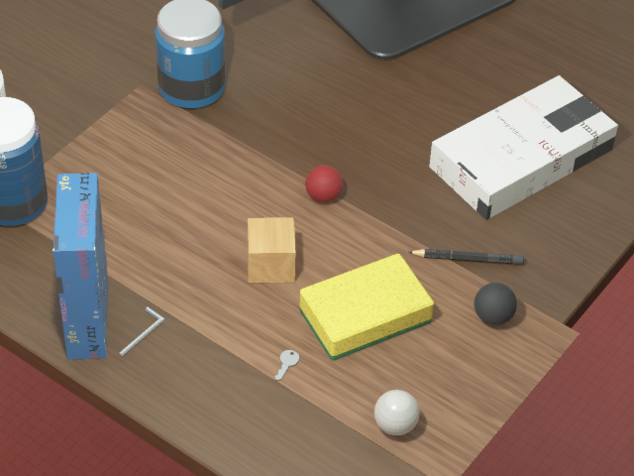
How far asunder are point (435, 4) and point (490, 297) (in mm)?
477

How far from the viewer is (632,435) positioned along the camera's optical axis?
2.595 m

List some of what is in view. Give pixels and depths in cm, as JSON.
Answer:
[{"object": "sponge", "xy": [366, 306], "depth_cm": 169.5}, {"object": "ball", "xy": [324, 183], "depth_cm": 180.2}]

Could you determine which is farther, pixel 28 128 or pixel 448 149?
pixel 448 149

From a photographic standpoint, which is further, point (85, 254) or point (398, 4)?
point (398, 4)

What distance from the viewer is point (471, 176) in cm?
180.8

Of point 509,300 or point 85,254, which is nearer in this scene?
point 85,254

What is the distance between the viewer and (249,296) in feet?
5.717

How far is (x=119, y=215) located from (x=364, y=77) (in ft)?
1.124

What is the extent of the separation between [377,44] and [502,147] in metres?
0.234

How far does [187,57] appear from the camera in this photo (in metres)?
1.855

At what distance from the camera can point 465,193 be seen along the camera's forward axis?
183.3cm

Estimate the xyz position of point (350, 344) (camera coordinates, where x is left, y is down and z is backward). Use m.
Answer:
(-0.033, 0.104, -1.683)

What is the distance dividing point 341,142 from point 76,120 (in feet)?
0.966

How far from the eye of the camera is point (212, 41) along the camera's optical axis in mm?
1861

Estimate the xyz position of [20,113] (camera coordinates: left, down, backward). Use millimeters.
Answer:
(299, -125, -1730)

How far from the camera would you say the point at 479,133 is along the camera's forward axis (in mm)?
1851

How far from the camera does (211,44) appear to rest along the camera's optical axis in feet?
6.101
